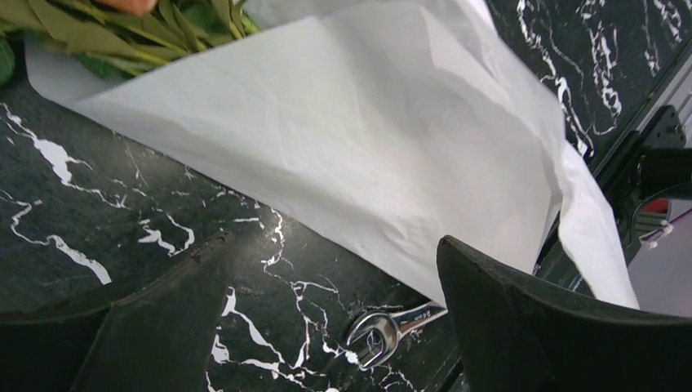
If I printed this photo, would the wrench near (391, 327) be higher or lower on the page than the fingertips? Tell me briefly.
In the photo, the wrench near (391, 327) appears lower than the fingertips.
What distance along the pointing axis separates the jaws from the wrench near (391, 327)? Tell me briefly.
Close to 2.8 centimeters.
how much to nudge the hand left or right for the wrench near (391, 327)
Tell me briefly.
Close to 4.7 centimeters to the right.
